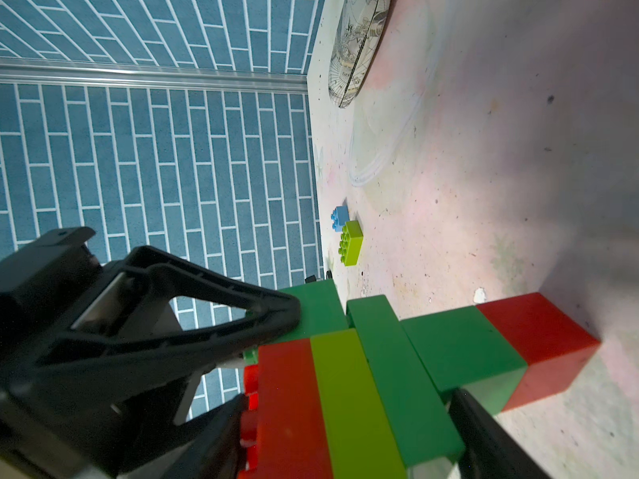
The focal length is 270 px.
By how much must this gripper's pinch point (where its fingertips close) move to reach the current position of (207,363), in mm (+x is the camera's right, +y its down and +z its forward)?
(-50, -11, 7)

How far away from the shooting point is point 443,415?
74mm

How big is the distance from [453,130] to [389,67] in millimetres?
126

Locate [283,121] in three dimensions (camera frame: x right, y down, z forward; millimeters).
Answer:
(-95, -307, 777)

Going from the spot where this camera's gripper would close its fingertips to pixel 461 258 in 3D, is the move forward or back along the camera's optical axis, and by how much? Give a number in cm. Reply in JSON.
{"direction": "forward", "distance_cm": 8.5}

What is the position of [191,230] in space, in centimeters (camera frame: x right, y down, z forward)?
(-32.9, -2.2, 74.5)

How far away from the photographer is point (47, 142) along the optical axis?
2.272 feet

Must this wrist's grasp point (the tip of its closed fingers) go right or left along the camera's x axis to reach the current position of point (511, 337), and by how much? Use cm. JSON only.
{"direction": "right", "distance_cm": 6.7}

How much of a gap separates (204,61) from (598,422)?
33.48 inches

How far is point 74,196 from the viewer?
2.306 feet

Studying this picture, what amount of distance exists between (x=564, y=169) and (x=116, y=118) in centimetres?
88.2

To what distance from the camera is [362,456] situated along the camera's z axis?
0.066 metres

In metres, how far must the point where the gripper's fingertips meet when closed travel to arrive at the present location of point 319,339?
0.022

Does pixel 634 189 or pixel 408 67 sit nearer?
pixel 634 189

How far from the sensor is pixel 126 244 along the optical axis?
72.2cm

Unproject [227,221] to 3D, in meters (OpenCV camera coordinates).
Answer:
(-0.243, -0.043, 0.758)

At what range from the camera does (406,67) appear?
0.234 m

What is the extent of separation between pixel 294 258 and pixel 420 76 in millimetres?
619

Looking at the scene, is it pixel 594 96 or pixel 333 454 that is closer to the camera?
pixel 333 454

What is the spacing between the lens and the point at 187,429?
115mm

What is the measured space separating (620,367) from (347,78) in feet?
1.055

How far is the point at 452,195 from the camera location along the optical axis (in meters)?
0.184

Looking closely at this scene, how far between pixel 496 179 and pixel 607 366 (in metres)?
0.095

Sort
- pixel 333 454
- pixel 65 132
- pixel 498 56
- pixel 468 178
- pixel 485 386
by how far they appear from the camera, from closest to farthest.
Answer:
pixel 333 454 < pixel 485 386 < pixel 498 56 < pixel 468 178 < pixel 65 132

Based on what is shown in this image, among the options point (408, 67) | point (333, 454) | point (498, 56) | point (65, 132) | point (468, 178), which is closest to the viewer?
point (333, 454)

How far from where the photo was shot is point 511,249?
0.454 feet
